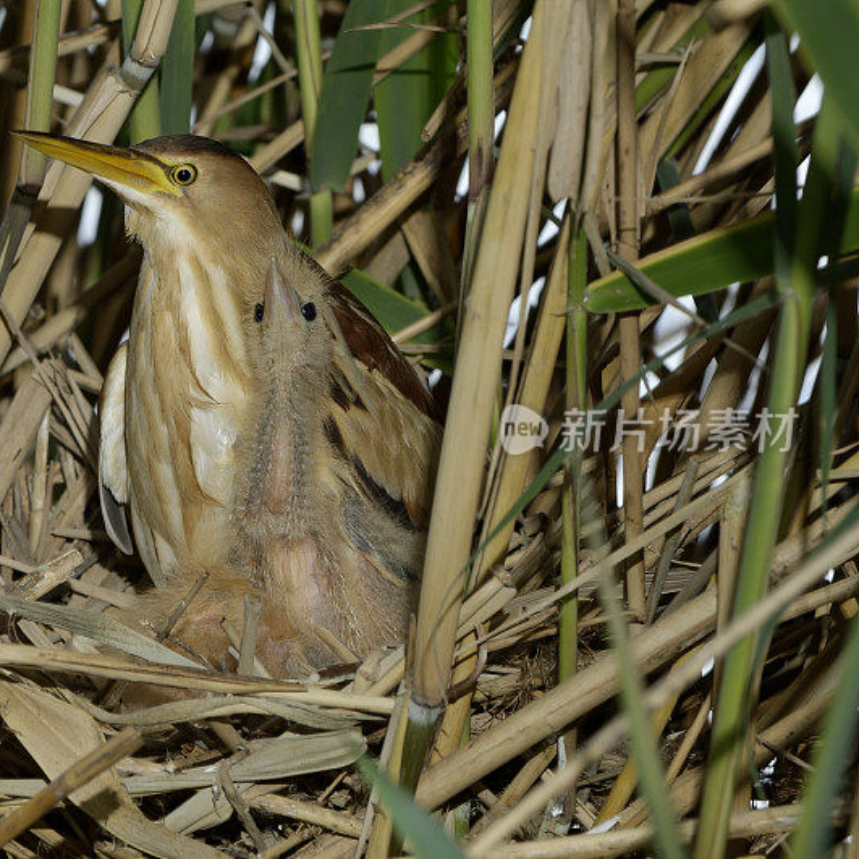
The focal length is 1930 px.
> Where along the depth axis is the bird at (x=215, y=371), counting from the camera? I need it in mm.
580 mm
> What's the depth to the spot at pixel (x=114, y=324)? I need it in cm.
65.4 cm
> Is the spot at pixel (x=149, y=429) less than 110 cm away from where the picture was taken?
yes
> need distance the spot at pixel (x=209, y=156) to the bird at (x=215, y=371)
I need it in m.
0.066 m
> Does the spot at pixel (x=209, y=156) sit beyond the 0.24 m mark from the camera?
yes
